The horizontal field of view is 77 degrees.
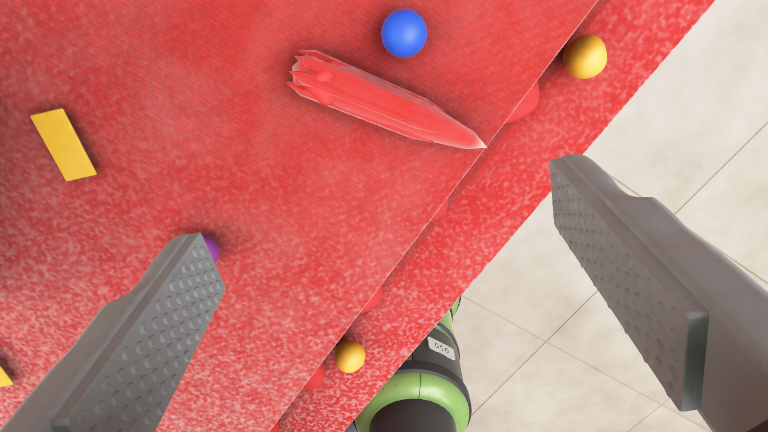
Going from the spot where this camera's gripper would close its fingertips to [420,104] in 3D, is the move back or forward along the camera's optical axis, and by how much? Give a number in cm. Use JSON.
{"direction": "forward", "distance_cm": 13.6}

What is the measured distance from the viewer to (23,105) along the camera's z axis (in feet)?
0.992

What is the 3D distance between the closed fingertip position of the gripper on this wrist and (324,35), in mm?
179

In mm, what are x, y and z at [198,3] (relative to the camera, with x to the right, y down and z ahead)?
(-106, -122, 276)

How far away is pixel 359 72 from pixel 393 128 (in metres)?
0.038

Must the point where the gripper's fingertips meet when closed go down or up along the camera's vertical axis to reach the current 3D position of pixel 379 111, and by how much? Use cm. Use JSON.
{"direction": "up", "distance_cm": 6.4}

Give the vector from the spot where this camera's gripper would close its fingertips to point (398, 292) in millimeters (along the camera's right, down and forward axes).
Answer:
(15, 66, 292)

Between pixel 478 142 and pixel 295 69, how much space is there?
117mm

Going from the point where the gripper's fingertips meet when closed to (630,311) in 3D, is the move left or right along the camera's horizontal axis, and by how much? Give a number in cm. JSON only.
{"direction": "right", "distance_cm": 5.2}

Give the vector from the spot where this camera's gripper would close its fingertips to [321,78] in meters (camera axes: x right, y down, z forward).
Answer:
(-0.033, -0.081, 0.123)

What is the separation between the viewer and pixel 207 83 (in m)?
0.296

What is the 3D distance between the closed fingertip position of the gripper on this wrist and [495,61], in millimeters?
187

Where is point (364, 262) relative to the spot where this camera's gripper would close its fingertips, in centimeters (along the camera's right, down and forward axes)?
(-1.2, 3.0, 20.8)

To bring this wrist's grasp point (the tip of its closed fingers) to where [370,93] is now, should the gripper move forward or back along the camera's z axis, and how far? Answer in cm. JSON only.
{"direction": "forward", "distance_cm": 12.9}

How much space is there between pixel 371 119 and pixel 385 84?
22mm

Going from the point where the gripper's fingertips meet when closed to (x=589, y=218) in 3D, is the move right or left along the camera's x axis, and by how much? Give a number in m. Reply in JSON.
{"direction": "right", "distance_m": 0.049}

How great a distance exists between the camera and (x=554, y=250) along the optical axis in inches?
47.07

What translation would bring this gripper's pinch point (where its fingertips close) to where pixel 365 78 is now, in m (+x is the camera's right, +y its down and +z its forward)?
(-0.008, -0.083, 0.130)

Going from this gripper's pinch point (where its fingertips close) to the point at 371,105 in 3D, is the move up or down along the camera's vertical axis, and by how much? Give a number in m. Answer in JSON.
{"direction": "up", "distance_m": 0.067}

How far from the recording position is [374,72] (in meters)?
0.293
